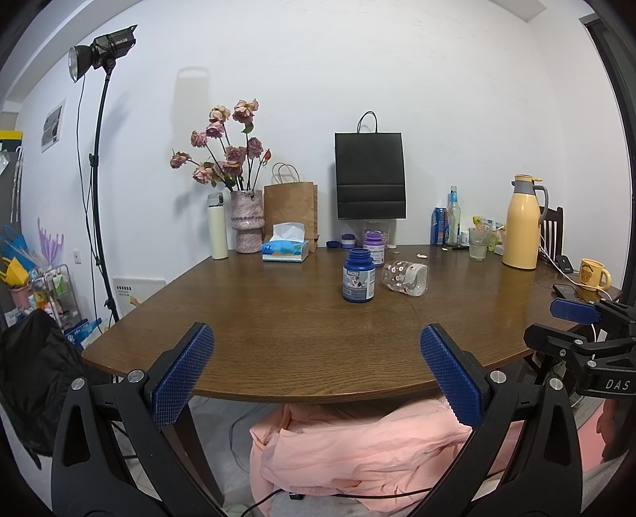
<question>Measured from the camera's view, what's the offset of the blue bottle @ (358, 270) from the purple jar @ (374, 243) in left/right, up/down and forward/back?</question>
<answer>3.4 inches to the left / 2.4 inches down / 9.3 inches back.</answer>
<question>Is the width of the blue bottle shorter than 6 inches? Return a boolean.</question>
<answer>True</answer>
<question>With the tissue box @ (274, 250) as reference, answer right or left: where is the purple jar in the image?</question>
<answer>Right.</answer>
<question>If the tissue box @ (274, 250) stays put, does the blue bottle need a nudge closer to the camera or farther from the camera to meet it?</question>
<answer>Farther.</answer>
